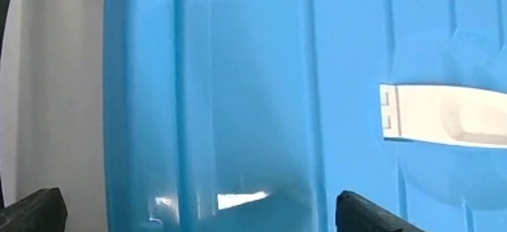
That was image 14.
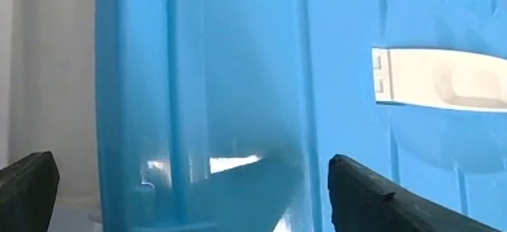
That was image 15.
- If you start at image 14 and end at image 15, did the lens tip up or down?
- down
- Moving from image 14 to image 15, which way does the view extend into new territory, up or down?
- down
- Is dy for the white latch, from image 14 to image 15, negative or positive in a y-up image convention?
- positive
